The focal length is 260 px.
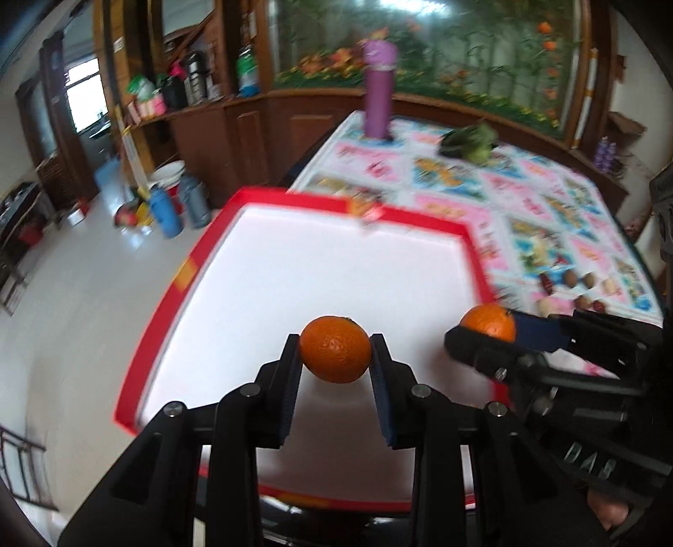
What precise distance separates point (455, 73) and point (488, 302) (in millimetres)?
1394

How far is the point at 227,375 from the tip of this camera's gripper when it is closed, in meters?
0.088

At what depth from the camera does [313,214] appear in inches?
10.86

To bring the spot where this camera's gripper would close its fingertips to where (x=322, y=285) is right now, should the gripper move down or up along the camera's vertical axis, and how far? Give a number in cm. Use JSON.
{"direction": "up", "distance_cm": 2.8}

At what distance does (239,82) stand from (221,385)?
1519 millimetres

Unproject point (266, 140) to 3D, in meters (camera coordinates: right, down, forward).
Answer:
(-0.389, -0.798, 1.320)

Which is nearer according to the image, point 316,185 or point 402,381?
point 402,381

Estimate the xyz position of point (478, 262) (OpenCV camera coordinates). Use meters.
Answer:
(0.139, -0.014, 0.221)

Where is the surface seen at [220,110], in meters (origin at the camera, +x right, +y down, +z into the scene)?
(-0.593, -0.875, 1.048)

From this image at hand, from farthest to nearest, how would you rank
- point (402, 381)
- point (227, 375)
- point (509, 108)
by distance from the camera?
point (509, 108) > point (227, 375) > point (402, 381)

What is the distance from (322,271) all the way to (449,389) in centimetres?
14.5

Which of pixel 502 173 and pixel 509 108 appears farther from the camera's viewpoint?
pixel 509 108

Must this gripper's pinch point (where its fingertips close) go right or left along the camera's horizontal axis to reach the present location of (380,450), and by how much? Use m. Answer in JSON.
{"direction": "right", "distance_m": 0.030}

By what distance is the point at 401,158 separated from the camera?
16.68 inches

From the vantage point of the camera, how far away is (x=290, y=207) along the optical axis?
0.275 metres

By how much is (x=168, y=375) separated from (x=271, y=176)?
155.7cm

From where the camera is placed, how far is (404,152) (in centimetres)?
44.6

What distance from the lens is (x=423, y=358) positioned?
178 mm

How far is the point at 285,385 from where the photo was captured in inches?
3.26

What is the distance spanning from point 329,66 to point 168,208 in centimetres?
121.7

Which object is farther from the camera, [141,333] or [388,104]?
[141,333]

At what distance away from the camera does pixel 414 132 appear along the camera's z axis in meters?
0.534

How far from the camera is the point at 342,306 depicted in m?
0.206

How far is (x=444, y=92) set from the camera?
99.8 cm

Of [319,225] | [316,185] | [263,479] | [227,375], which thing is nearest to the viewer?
[263,479]

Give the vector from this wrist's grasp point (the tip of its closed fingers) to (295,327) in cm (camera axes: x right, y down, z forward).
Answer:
(-2.9, 0.3, 6.1)

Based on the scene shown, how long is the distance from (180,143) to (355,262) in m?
1.603
